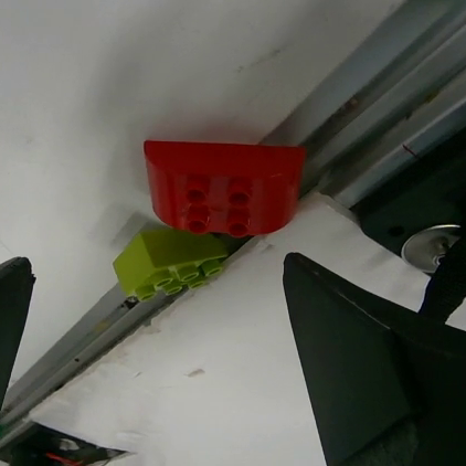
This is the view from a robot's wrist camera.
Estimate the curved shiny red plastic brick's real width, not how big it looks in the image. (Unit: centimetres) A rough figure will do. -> Something like 3 cm.
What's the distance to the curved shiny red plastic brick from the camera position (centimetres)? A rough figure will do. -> 16 cm, roughly.
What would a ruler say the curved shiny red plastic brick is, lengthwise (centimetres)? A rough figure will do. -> Roughly 6 cm at its longest.
